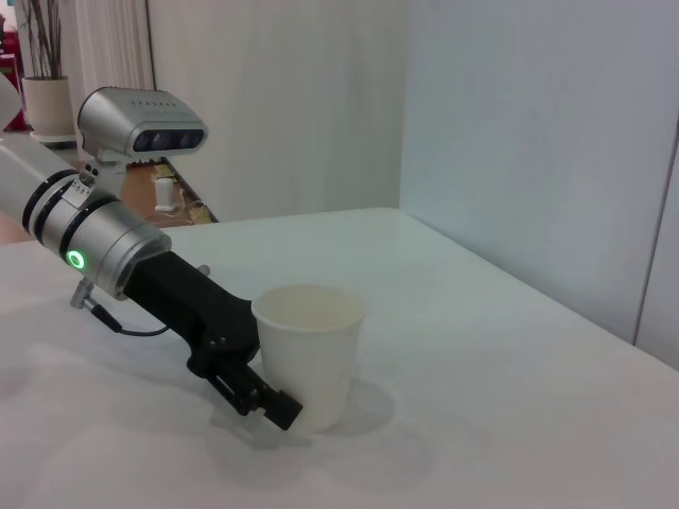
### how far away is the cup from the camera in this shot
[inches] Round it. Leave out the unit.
15

